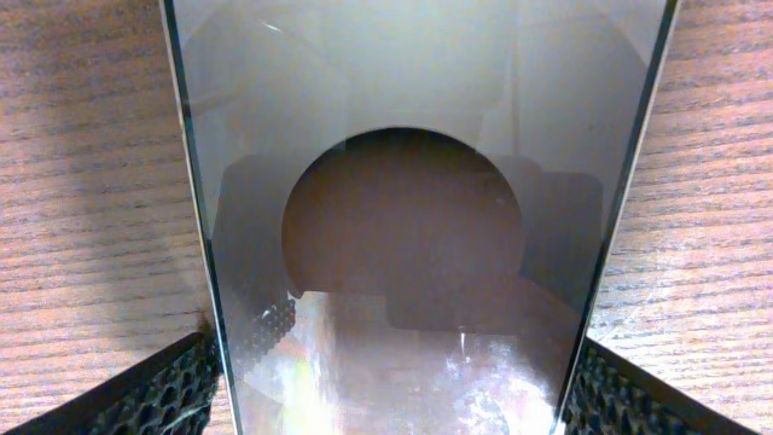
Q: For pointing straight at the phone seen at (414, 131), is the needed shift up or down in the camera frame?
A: Up, toward the phone.
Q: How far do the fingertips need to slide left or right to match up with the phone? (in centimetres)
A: I'd say 0.5 cm to the right.
